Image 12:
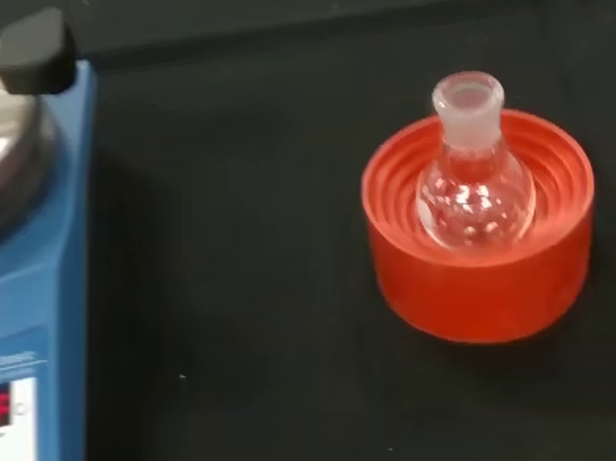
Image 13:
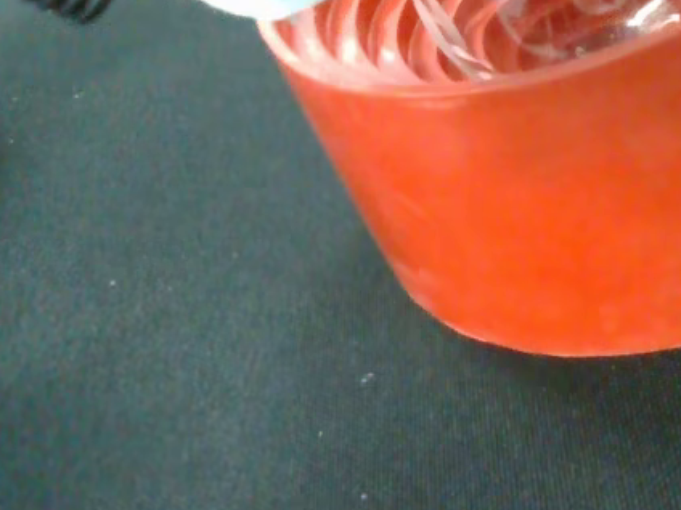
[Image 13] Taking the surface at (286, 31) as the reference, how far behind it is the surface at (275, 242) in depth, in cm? 4.6 cm
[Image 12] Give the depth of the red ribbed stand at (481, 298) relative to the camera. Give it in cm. 38.0 cm
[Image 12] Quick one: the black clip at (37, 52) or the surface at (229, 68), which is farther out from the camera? the surface at (229, 68)
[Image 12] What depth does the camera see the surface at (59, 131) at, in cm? 45.0 cm
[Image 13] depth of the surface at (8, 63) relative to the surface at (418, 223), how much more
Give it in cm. 17.3 cm
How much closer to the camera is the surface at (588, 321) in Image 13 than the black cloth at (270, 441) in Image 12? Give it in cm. 25.4 cm
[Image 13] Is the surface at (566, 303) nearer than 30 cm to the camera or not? yes
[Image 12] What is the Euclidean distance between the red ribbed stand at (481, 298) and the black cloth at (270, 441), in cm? 10.2 cm
